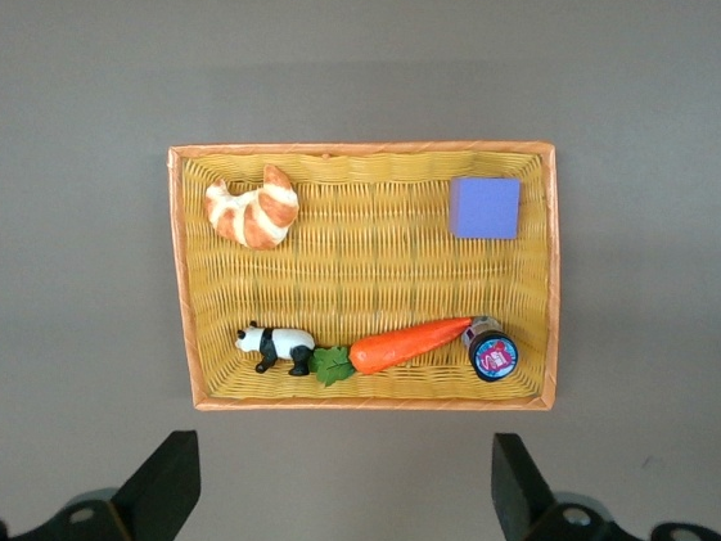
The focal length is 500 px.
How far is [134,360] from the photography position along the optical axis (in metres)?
0.611

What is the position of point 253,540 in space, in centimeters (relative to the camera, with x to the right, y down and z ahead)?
(-13.6, 34.5, 63.5)

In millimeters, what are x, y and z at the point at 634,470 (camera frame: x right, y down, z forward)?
(339, 248, 598)

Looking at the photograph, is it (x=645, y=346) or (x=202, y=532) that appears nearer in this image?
(x=645, y=346)

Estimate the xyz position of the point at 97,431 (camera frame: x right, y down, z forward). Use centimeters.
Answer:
(-32.8, 20.0, 62.5)

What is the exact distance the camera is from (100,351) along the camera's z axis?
0.611 m

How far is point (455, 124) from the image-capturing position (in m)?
0.555

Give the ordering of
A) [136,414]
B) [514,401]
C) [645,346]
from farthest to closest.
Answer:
[136,414], [645,346], [514,401]

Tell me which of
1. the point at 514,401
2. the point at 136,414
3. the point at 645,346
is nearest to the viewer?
the point at 514,401

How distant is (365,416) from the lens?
606 millimetres

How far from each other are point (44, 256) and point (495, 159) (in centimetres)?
53.1

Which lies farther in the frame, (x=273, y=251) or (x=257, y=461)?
(x=257, y=461)

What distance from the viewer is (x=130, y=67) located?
56.5 centimetres

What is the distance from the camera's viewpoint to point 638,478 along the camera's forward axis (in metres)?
0.600

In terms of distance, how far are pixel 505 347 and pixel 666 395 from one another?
0.821 ft

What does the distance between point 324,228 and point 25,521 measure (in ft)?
1.775

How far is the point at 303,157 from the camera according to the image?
0.516 m

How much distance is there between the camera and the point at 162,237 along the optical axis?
589mm

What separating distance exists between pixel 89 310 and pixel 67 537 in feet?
1.881

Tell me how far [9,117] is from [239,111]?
0.870 feet

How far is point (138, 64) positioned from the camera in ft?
1.850

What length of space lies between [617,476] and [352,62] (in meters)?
0.587

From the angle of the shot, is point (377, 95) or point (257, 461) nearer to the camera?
point (377, 95)
